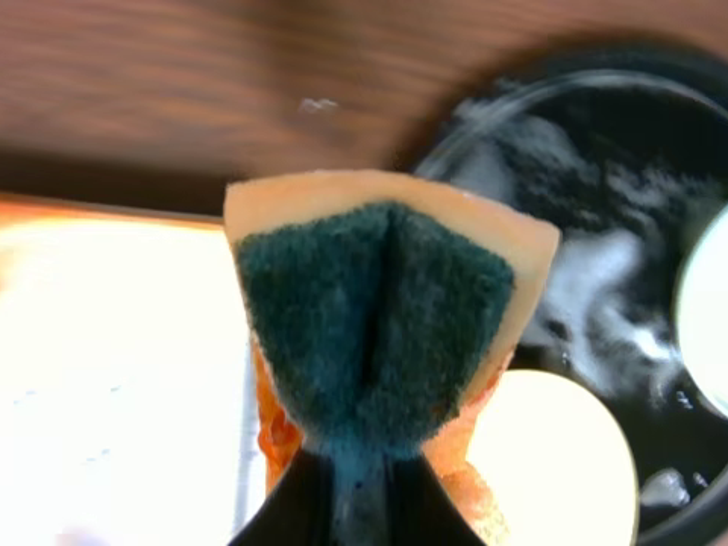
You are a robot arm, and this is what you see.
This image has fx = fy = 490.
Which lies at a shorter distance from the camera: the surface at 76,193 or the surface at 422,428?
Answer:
The surface at 422,428.
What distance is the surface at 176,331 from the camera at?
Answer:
Approximately 0.277 m.
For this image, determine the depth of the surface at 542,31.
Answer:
Approximately 0.297 m.
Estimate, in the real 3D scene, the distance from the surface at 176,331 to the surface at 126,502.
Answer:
Approximately 0.107 m.
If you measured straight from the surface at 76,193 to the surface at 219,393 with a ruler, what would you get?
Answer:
Approximately 0.136 m.
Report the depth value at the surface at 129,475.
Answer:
Approximately 0.281 m.
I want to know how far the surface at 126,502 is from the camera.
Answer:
Approximately 0.283 m.
